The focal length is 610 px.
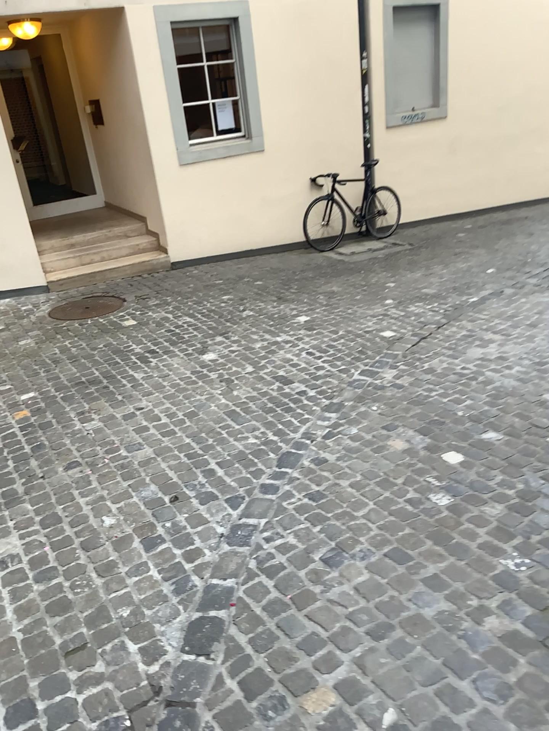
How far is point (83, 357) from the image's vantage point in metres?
4.60

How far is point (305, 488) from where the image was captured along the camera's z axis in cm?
280

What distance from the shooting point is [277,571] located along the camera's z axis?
7.44 ft

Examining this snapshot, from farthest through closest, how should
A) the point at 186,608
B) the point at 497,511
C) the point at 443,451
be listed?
the point at 443,451 → the point at 497,511 → the point at 186,608

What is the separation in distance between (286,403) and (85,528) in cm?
145

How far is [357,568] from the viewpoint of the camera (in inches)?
88.0

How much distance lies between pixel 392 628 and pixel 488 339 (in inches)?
117

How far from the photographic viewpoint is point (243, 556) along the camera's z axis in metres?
2.37

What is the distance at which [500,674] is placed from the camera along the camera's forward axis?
1740 mm

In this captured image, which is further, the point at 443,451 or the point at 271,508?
the point at 443,451

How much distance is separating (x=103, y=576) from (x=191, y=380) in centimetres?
187

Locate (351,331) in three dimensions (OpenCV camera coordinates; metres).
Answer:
(0.62, -0.21, 4.81)

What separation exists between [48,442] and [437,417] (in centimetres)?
216

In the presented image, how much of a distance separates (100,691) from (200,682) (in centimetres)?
30

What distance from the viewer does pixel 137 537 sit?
2.54 m

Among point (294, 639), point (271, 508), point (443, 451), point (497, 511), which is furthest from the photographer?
point (443, 451)

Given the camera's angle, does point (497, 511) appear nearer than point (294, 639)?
No

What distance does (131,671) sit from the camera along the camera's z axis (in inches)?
74.8

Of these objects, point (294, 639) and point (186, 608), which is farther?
point (186, 608)

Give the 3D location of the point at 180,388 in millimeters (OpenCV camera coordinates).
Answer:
(-602, 200, 3938)

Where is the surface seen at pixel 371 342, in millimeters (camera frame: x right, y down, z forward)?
(737, -111, 4555)

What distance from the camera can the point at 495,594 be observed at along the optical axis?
6.72 ft

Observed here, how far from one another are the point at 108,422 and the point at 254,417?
850 mm
